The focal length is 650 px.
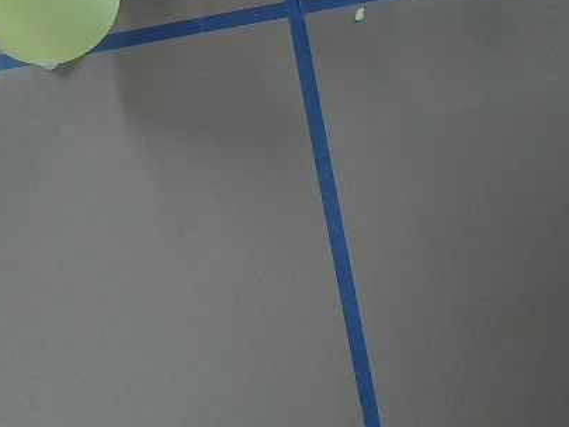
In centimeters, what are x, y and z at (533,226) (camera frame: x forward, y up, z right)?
(40.6, -0.8, 15.4)

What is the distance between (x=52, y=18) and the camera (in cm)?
28.2

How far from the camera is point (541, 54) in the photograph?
1.328ft

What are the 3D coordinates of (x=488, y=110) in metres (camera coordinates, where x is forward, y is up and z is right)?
(0.405, 0.064, 0.127)

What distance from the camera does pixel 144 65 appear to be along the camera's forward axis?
15.95 inches

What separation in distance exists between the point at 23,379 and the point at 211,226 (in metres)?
0.150

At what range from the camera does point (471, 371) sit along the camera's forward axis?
1.339ft

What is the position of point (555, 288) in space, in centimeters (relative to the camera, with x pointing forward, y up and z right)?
(40.7, -4.6, 16.7)

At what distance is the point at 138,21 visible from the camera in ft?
1.327

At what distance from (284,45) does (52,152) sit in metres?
0.160

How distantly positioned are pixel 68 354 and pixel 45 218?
8.6 cm

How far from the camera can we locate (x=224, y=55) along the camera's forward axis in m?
0.405

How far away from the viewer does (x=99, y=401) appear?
0.409 metres

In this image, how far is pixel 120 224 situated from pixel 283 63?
143 mm

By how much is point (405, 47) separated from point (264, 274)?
0.167 metres

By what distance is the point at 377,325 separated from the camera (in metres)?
0.408

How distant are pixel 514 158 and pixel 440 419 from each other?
168 mm

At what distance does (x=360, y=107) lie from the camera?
40.6 cm
